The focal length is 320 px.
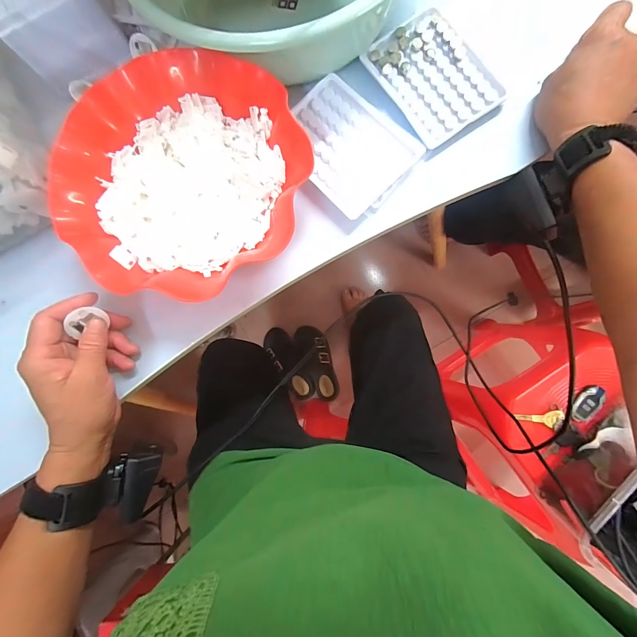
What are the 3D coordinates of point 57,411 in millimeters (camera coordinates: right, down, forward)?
(-210, 74, 254)

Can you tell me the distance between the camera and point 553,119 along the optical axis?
11.24 inches

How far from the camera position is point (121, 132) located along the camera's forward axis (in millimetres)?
323

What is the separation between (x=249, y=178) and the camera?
1.026ft

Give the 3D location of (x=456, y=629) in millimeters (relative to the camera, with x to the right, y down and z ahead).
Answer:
(62, 140, 142)

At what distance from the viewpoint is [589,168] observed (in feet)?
0.85

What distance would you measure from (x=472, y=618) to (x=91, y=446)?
0.29 m

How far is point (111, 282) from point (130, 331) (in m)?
0.06

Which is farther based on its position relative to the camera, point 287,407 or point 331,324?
point 331,324

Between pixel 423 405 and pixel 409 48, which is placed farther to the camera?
pixel 423 405

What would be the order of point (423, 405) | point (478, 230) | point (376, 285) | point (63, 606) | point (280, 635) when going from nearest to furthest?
point (280, 635) < point (63, 606) < point (423, 405) < point (478, 230) < point (376, 285)

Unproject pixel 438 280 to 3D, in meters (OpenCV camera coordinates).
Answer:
(0.377, -0.120, 0.995)

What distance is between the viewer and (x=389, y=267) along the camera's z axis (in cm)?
105.3

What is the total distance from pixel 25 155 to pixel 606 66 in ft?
1.67

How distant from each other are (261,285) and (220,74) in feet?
0.66

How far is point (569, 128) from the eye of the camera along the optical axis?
0.909 feet

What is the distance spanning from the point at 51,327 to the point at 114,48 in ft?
1.04

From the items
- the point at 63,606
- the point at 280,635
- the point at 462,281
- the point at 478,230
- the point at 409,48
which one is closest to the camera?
the point at 280,635

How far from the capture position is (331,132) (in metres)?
0.33

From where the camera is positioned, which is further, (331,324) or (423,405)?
(331,324)

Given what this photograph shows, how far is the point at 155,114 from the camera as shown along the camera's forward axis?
323 millimetres

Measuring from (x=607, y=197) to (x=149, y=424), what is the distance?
1033mm

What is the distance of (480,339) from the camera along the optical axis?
2.686ft
